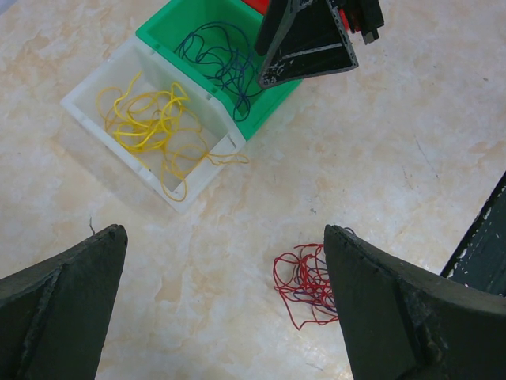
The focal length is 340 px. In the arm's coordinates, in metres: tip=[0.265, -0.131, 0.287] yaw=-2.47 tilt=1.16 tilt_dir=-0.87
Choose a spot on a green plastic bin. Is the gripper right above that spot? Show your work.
Green plastic bin: pixel (182, 15)
Spot straight below the gripper: (238, 271)
Gap right in the picture ~ -0.068 m
Gap up in the picture ~ 0.318 m
Picture right, in the arm's axes = (cos(yaw), sin(yaw)) = (cos(-2.47), sin(-2.47)) = (-0.783, -0.622)
Picture up, in the arm's axes = (-sin(yaw), cos(yaw)) = (0.622, -0.783)
Move = gap right * picture right + gap up * picture up = -0.068 * (-0.783, -0.622) + 0.318 * (0.622, -0.783) = (0.251, -0.207) m
Target = tip + move = (0.265, -0.131) + (0.251, -0.207) = (0.516, -0.338) m
Length of the move = sqrt(0.251**2 + (-0.207)**2) = 0.325 m
Lined up (within 0.02 m)? 0.325 >= 0.02, so no
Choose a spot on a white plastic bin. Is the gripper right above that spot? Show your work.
White plastic bin: pixel (135, 58)
Spot straight below the gripper: (238, 271)
Gap right in the picture ~ -0.121 m
Gap up in the picture ~ 0.248 m
Picture right, in the arm's axes = (cos(yaw), sin(yaw)) = (cos(-2.47), sin(-2.47)) = (-0.783, -0.622)
Picture up, in the arm's axes = (-sin(yaw), cos(yaw)) = (0.622, -0.783)
Move = gap right * picture right + gap up * picture up = -0.121 * (-0.783, -0.622) + 0.248 * (0.622, -0.783) = (0.249, -0.119) m
Target = tip + move = (0.265, -0.131) + (0.249, -0.119) = (0.514, -0.250) m
Length of the move = sqrt(0.249**2 + (-0.119)**2) = 0.276 m
Lined up (within 0.02 m)? 0.276 >= 0.02, so no
